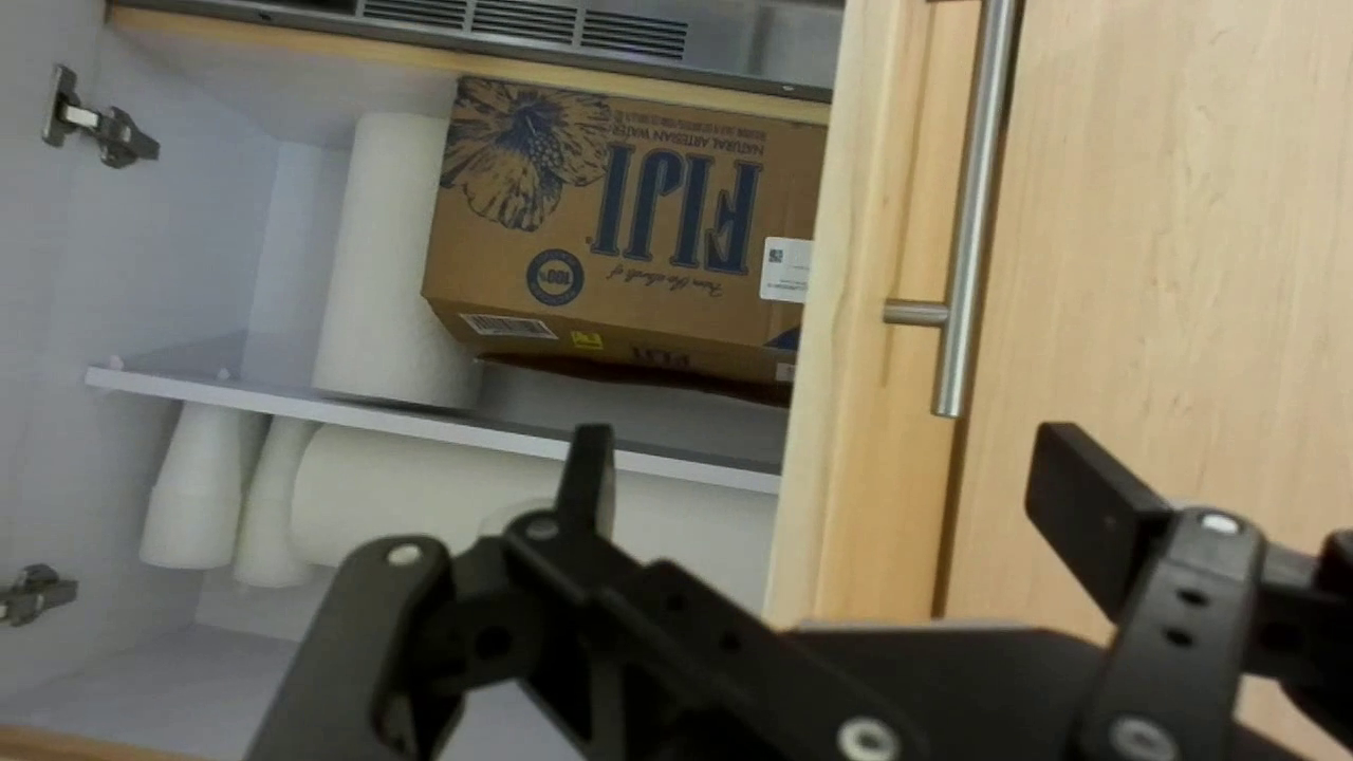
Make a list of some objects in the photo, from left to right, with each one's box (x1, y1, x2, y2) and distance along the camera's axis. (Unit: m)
1. wooden cabinet: [0, 0, 828, 761], 0.793 m
2. white paper towel roll: [140, 403, 244, 569], 0.704 m
3. white paper towel roll: [233, 417, 318, 588], 0.731 m
4. white paper towel roll: [292, 426, 562, 565], 0.696 m
5. white paper towel roll: [313, 113, 479, 407], 0.740 m
6. brown cardboard box: [423, 78, 826, 398], 0.626 m

